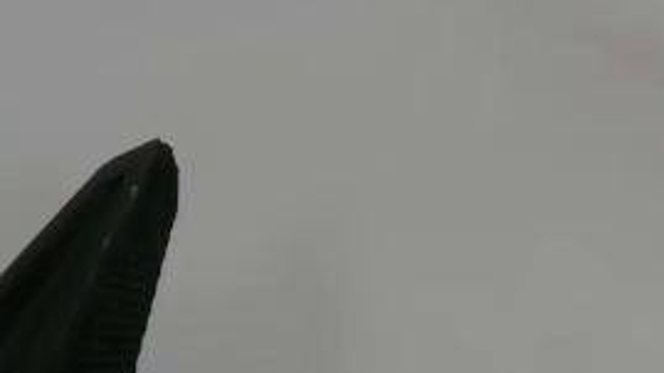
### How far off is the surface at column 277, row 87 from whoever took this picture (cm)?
Approximately 39.0 centimetres.

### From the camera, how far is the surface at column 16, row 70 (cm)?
41.7 centimetres or so.

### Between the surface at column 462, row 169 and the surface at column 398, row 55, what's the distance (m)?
Looks like 0.091 metres.

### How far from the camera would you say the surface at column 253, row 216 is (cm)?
That's 32.6 centimetres.

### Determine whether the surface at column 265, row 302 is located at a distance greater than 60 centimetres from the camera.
no

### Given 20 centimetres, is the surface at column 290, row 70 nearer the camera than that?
no

